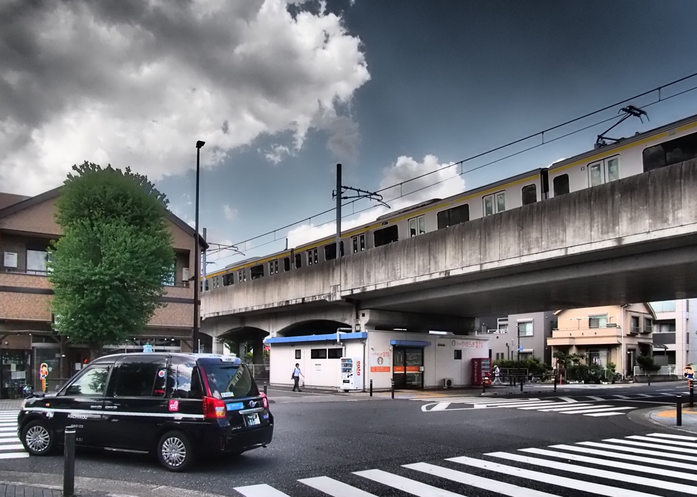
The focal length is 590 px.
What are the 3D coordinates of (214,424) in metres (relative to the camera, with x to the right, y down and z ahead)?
(-1.91, 2.51, 8.45)

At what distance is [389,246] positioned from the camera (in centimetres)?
2734

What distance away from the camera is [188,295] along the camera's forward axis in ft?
103

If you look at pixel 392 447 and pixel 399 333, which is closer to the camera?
pixel 392 447

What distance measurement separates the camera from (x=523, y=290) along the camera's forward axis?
25.0 m

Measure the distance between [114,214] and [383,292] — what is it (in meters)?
12.6

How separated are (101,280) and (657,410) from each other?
20465mm

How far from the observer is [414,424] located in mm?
15336

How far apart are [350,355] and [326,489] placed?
23.4 metres

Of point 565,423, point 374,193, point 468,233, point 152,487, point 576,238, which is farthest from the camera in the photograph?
point 374,193

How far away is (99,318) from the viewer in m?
23.0

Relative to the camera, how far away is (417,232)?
92.0 ft

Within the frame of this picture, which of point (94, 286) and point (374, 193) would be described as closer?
point (94, 286)

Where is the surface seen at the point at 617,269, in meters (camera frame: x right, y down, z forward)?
(9.21, 0.74, 20.33)

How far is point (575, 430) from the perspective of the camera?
1475 cm

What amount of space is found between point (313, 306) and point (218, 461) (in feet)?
80.5

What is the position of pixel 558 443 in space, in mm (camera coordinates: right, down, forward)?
(4338, 4029, 12250)

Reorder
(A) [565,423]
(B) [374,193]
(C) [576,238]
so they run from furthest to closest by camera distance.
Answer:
(B) [374,193]
(C) [576,238]
(A) [565,423]

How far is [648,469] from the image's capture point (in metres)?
9.41

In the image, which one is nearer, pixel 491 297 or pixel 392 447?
pixel 392 447

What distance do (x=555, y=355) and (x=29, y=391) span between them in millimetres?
49824

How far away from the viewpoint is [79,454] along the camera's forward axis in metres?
9.82

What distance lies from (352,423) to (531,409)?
8.33 meters
